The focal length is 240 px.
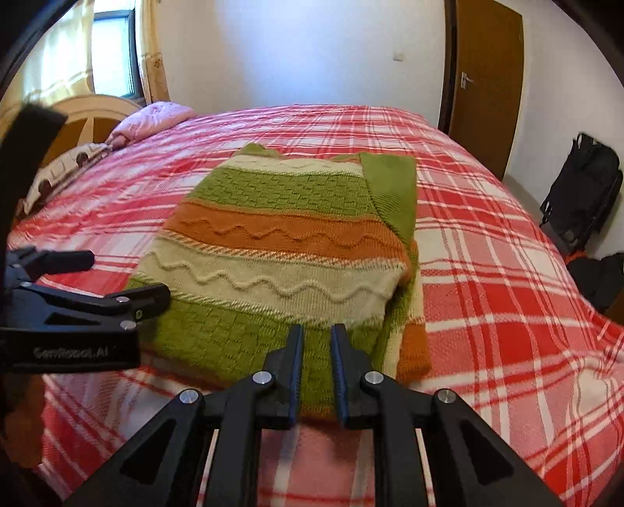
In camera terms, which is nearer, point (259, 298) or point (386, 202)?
point (259, 298)

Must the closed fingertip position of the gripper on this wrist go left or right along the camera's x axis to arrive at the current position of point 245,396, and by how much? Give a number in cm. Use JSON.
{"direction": "left", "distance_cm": 2.3}

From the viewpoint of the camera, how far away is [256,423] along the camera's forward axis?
0.062m

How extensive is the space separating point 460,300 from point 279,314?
0.129 m

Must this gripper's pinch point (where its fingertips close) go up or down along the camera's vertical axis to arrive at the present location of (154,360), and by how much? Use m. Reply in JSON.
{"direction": "down", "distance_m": 0.029}

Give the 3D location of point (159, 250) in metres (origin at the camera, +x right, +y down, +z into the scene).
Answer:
(-0.116, -0.013, 0.152)

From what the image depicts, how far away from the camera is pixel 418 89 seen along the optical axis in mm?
1571

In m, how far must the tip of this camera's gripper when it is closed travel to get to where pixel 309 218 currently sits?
0.078

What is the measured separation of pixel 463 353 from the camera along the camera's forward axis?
124 mm

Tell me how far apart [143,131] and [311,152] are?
123.6 cm

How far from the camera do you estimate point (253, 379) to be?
76 mm

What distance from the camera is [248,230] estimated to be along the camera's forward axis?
0.162 m

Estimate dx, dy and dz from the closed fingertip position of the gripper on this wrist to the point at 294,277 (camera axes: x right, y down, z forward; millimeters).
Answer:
(-13, -31, 11)

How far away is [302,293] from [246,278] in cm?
3.7

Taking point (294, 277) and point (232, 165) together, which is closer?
point (294, 277)

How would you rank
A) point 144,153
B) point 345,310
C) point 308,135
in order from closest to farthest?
point 345,310 → point 308,135 → point 144,153

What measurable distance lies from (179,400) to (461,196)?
13.89 inches

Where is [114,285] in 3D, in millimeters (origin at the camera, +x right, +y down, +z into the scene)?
(-205, 18, 182)

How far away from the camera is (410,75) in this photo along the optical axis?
149.4 centimetres

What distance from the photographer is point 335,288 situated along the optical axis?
0.430 feet

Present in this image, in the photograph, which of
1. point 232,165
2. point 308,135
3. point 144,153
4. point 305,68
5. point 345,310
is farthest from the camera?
point 305,68

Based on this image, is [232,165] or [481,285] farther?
[232,165]

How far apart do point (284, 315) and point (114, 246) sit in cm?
26.8

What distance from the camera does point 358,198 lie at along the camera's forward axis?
0.166 meters

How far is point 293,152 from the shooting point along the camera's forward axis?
402mm

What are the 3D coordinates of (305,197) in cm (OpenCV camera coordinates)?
(-0.7, -5.3, 17.7)
